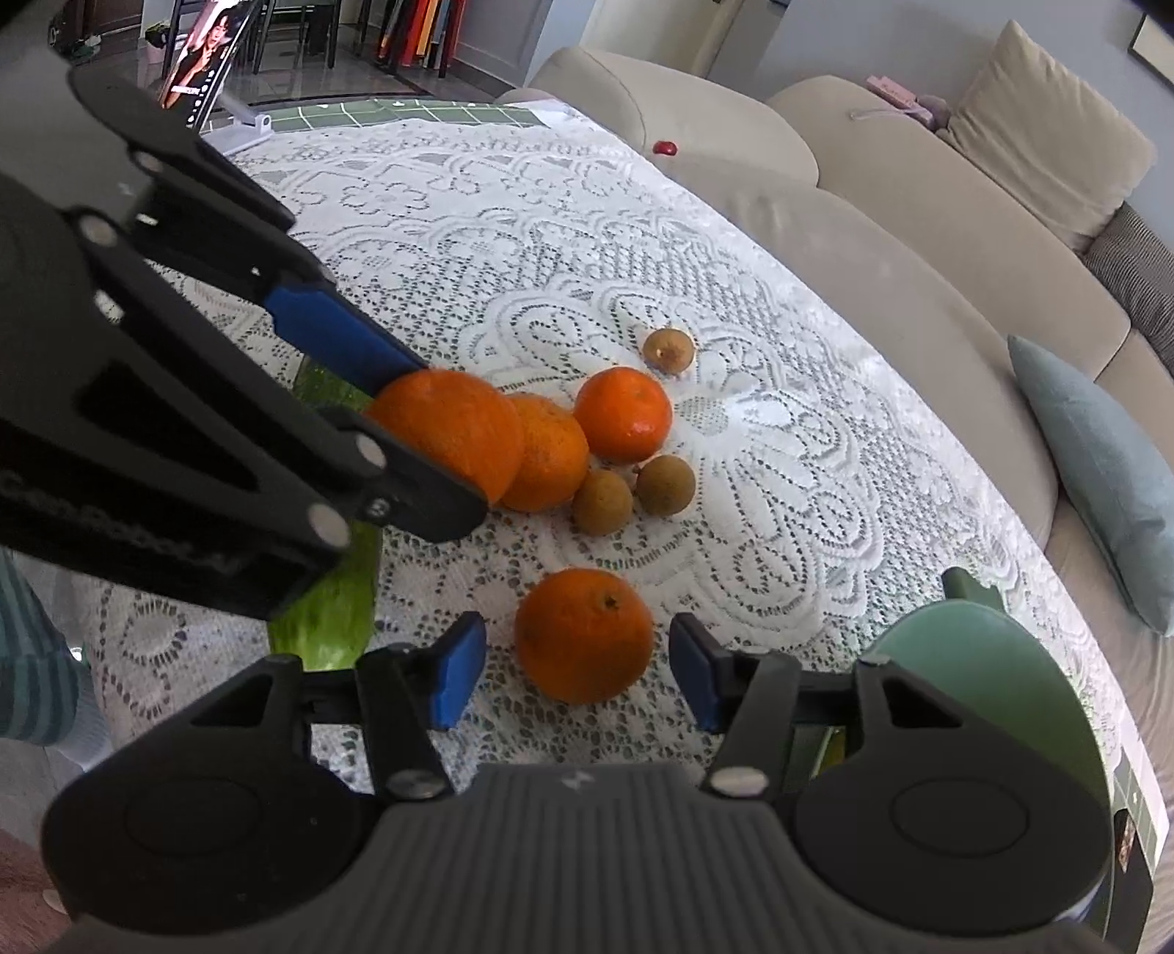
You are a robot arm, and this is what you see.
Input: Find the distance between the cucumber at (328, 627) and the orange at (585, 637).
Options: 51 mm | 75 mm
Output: 75 mm
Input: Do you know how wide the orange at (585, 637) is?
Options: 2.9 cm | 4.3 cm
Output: 4.3 cm
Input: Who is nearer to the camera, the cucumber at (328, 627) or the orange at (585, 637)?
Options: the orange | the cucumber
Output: the cucumber
